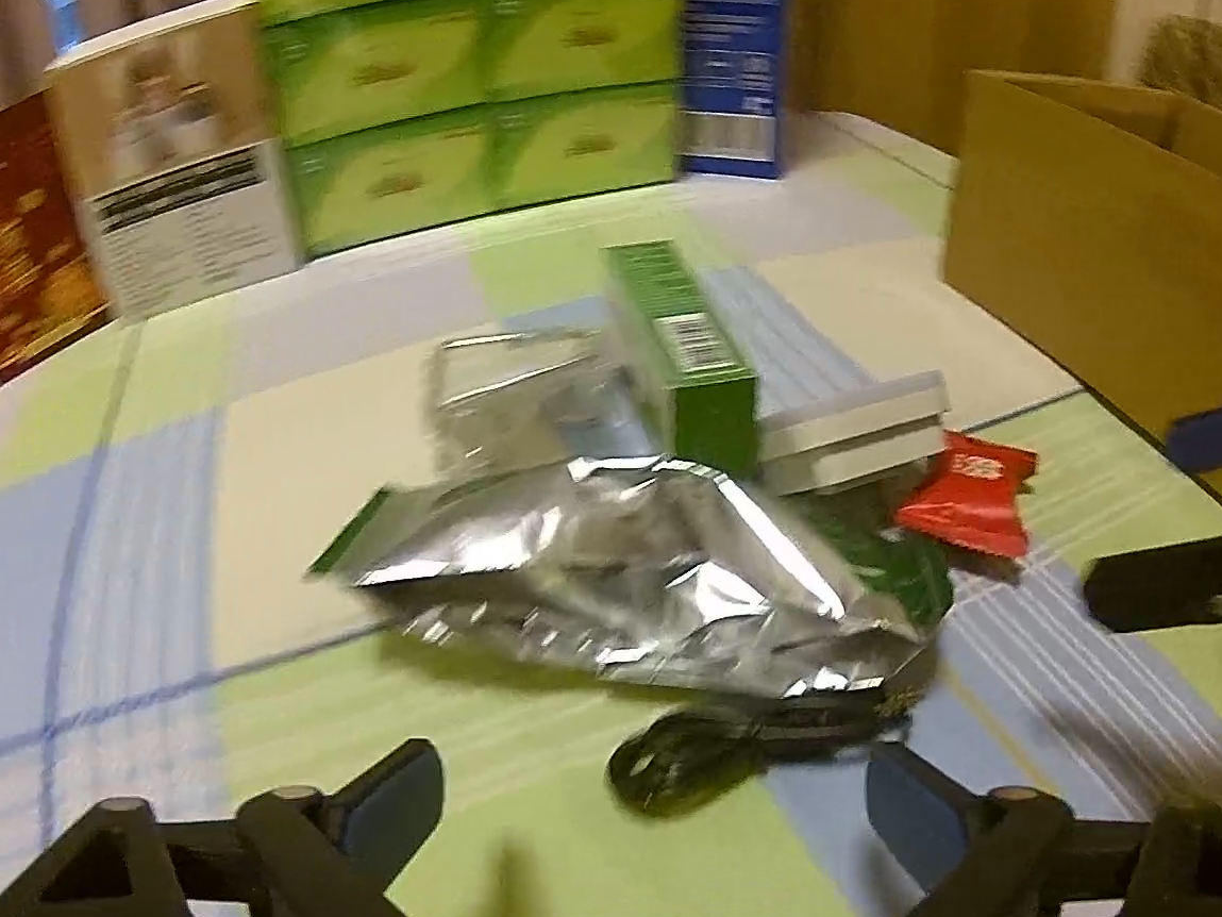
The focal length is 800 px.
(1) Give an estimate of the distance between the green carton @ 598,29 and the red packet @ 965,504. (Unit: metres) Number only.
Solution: 0.375
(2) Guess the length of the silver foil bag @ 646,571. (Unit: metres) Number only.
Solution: 0.159
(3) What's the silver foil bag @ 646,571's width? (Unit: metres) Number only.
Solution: 0.064
